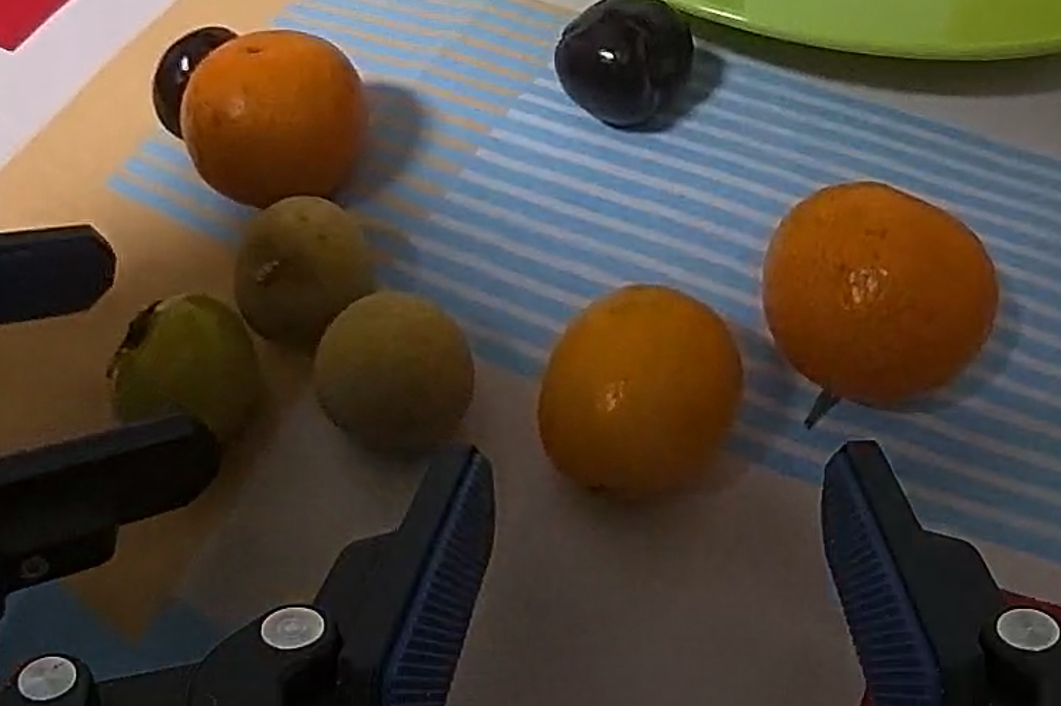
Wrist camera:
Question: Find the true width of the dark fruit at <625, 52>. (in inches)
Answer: 1.2 inches

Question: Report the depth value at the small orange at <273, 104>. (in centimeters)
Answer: 16.0 centimeters

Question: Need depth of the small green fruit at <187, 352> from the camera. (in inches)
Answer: 5.1 inches

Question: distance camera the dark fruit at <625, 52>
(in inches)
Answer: 7.2 inches

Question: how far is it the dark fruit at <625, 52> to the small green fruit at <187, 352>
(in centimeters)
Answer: 10.7 centimeters

